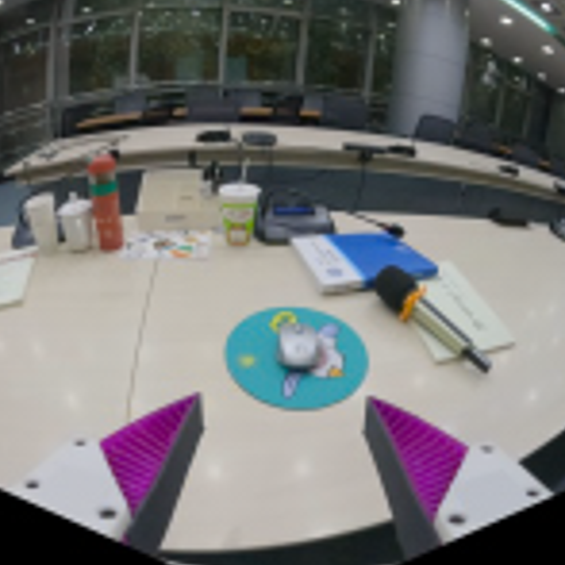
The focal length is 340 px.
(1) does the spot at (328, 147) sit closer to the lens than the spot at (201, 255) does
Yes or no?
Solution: no
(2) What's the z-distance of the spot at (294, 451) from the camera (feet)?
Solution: 1.2 ft
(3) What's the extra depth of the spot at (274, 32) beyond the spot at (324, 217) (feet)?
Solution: 11.1 ft
